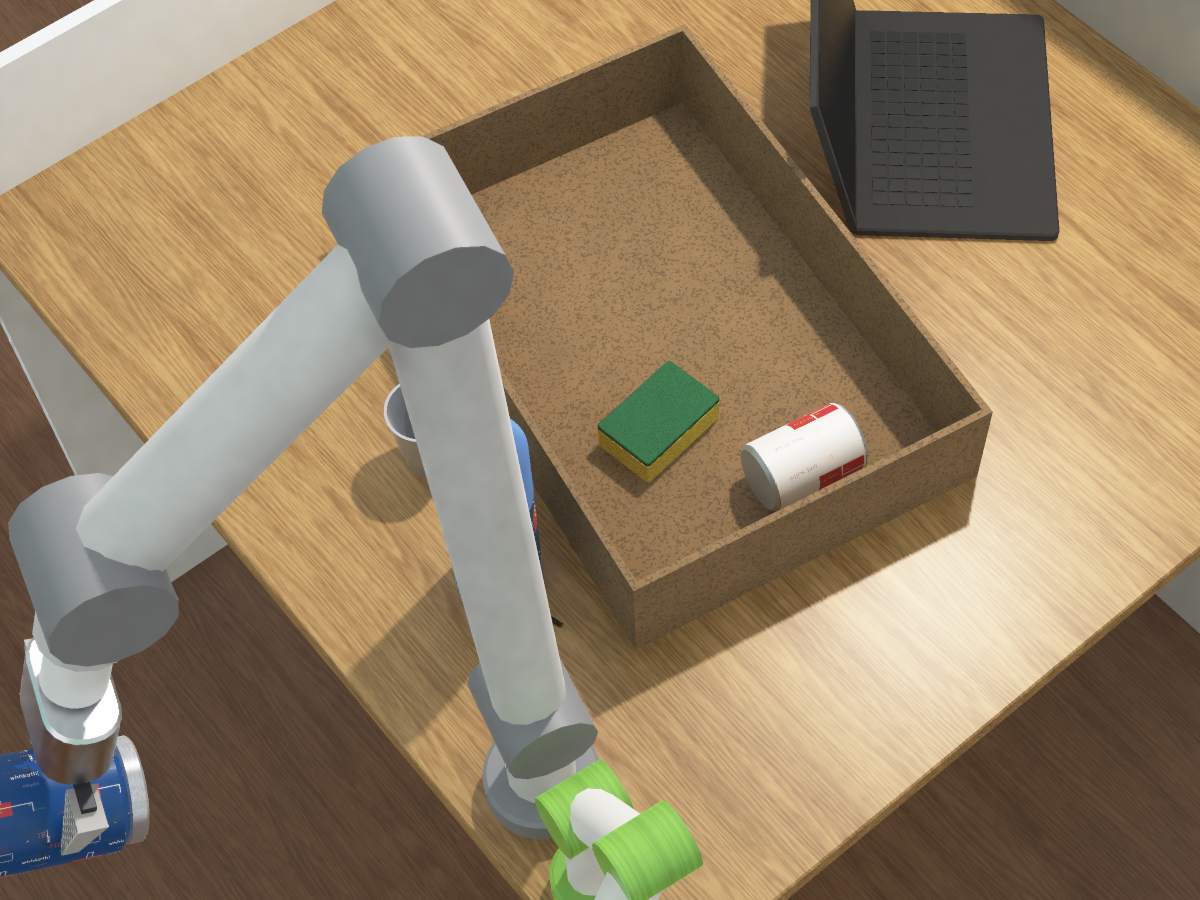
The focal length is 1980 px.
Question: please estimate depth for the sponge located at 658,421
Answer in a sentence.
Answer: I'd estimate 6.7 ft.

Question: What's the distance from my viewpoint to the point at 311,503? Answer in a sentence.
Answer: The point at 311,503 sits about 6.7 ft away.

Question: How far off is the jar located at 45,805 from the laptop located at 935,121? Tell me briefly.
Answer: ~4.3 ft

